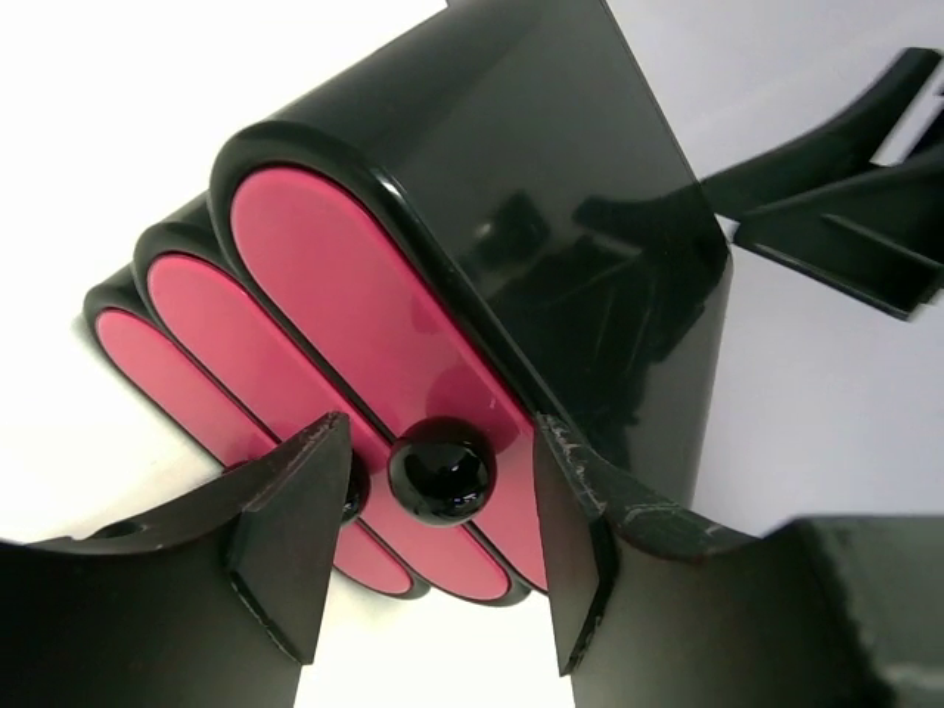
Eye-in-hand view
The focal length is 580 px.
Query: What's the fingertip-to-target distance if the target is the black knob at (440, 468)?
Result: About 14 millimetres
